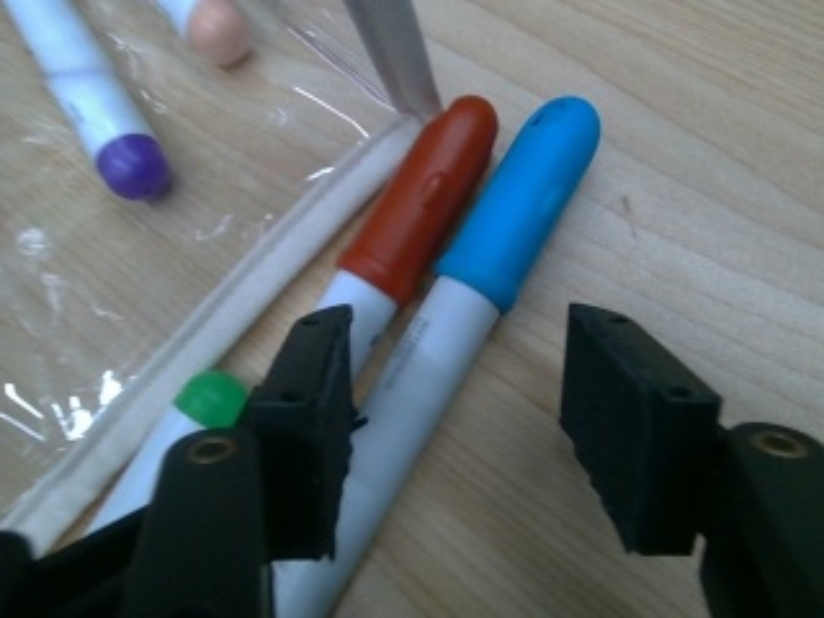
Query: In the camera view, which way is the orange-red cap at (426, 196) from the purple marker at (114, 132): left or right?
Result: Right
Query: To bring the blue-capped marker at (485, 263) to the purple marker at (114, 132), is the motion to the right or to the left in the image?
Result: Left
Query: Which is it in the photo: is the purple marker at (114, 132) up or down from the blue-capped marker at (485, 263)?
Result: Up
